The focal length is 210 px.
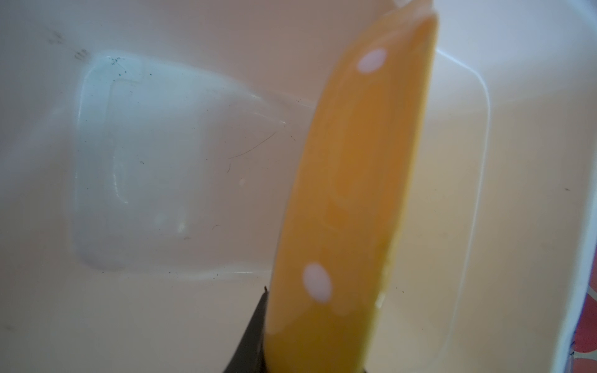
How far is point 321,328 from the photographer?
6.2cm

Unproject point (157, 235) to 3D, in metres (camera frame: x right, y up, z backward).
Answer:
(-0.130, -0.047, -0.198)

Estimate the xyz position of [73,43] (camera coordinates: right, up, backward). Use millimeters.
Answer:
(-159, 94, -150)

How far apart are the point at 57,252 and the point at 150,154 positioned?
0.106m

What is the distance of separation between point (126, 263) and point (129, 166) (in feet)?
0.276

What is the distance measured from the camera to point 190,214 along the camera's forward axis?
20.3 cm

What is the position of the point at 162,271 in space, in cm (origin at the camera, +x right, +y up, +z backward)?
(-12.8, -8.1, -20.4)

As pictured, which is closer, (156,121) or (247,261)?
(156,121)

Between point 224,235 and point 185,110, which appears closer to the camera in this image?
point 185,110

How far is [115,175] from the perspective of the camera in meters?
0.183

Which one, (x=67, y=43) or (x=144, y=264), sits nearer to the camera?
(x=67, y=43)

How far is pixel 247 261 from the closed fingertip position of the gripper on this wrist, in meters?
0.143

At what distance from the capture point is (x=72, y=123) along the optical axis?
0.167 meters

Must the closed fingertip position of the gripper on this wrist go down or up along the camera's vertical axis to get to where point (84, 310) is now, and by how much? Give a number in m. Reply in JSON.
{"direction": "down", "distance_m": 0.056}

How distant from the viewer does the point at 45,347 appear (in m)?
0.180

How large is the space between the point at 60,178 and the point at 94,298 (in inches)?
4.08

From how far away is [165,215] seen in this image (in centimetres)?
19.8

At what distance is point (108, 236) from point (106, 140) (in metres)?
0.080

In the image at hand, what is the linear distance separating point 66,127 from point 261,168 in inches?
6.14

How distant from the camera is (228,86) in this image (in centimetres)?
19.9

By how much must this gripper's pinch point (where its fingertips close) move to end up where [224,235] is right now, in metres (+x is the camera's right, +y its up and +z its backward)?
(-0.070, 0.000, -0.121)

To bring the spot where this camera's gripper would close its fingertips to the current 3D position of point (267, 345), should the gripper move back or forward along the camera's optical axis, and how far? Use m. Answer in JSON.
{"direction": "back", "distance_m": 0.031}

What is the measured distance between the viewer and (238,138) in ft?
0.676

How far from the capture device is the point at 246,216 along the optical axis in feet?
0.711

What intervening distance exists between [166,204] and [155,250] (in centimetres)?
4.3
